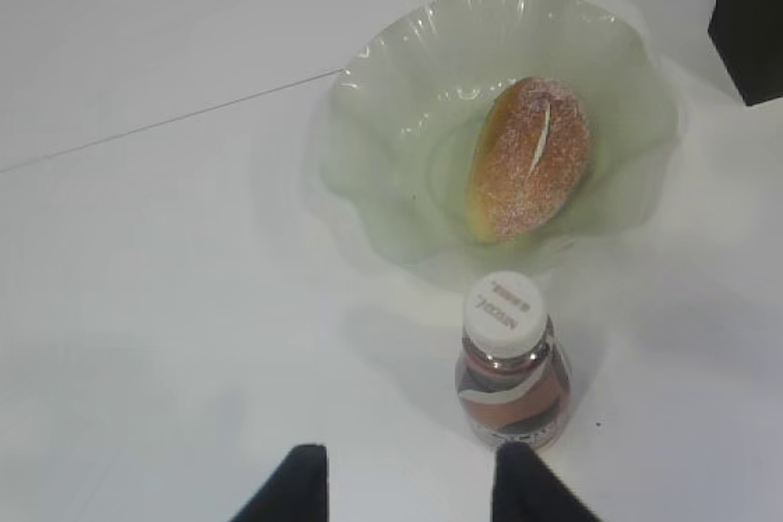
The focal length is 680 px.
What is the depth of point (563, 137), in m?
0.410
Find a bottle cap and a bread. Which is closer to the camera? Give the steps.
Bottle cap: pixel (504, 310), depth ≈ 25.8 cm
Bread: pixel (532, 147), depth ≈ 40.3 cm
Comparison: 25.8 < 40.3
Closer to the camera: bottle cap
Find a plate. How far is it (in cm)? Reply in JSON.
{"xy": [412, 98], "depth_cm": 48.6}
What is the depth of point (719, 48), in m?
0.477
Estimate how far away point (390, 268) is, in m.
0.462
